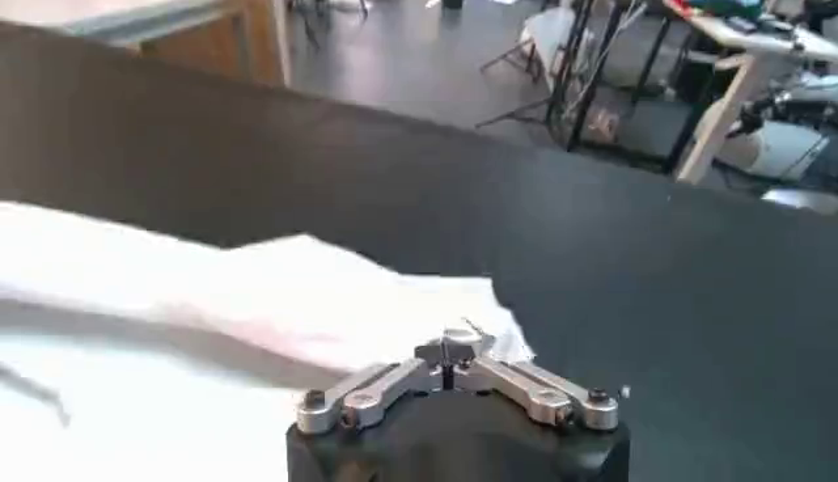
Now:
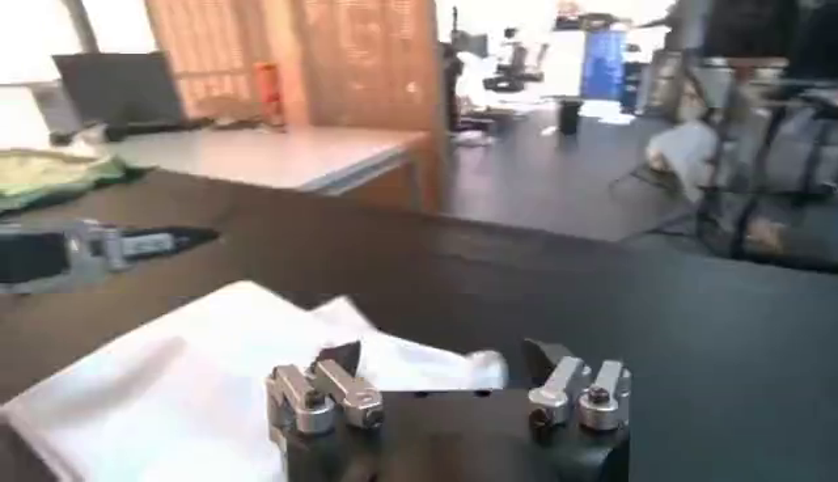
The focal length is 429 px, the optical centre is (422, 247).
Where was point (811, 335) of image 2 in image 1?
[519, 201]
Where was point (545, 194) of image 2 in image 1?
[417, 71]
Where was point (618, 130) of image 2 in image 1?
[501, 8]
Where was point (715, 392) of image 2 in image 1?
[413, 248]
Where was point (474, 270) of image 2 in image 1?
[238, 135]
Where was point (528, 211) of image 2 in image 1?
[397, 88]
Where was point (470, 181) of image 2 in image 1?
[343, 52]
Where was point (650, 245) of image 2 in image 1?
[506, 130]
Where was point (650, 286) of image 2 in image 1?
[407, 155]
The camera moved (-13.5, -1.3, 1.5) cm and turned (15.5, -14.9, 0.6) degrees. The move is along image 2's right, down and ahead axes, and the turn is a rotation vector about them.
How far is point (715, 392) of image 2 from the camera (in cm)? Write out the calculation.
Match in image 1: (413, 248)
Lens distortion: small
Corrected for the turn = (413, 248) rotated by (-15.5, 14.9, -0.6) degrees = (530, 369)
Parallax in x = 530 - 715 = -185 px
Pixels from centre = 530 - 422 = 108 px
Depth = (focal length · move right - pixels from centre · move ahead) / parallax = (429 · (-13.5) - 108 · 1.5) / (-185) = (-5791.5 - 162) / (-185) = -5953.5 / (-185) = 32.2 cm
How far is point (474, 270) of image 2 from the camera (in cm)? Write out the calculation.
Match in image 1: (238, 135)
Lens distortion: small
Corrected for the turn = (238, 135) rotated by (-15.5, 14.9, -0.6) degrees = (363, 259)
Parallax in x = 363 - 474 = -111 px
Pixels from centre = 363 - 422 = -59 px
Depth = (focal length · move right - pixels from centre · move ahead) / parallax = (429 · (-13.5) - (-59) · 1.5) / (-111) = (-5791.5 - (-88.5)) / (-111) = -5703 / (-111) = 51.4 cm
